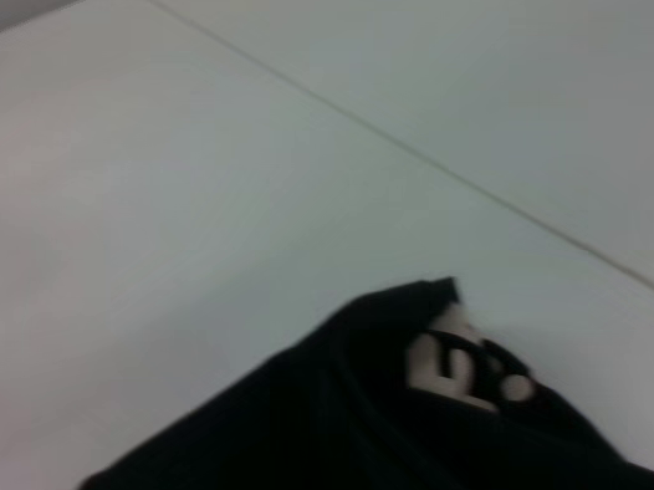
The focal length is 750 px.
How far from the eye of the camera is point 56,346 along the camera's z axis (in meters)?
0.414

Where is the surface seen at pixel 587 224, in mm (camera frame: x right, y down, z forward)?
(150, -12, 431)

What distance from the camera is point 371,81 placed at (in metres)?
0.571

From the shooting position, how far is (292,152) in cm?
51.8

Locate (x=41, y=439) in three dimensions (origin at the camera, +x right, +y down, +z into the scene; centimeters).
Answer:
(-13.6, 9.3, 37.1)

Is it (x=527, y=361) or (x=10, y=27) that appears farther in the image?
(x=10, y=27)

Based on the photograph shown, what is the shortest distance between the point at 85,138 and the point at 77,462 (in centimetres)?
27.7

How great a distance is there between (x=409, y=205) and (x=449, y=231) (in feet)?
0.114

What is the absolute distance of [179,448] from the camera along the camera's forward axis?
318mm

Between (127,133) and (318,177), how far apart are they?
159mm

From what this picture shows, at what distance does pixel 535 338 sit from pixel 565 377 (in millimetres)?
26

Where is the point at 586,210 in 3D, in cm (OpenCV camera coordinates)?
(15.3, -2.0, 43.9)

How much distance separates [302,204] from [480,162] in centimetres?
11.9

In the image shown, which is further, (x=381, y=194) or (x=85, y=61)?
(x=85, y=61)

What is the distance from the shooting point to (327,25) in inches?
25.35

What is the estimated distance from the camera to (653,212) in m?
0.432

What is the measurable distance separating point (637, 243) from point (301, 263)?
0.621 feet

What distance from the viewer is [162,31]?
0.672 metres

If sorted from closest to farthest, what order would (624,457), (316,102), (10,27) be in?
1. (624,457)
2. (316,102)
3. (10,27)

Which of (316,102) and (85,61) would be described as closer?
(316,102)

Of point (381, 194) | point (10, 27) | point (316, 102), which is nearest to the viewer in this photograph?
point (381, 194)

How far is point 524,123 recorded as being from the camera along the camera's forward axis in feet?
1.669

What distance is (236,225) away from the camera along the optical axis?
470 mm
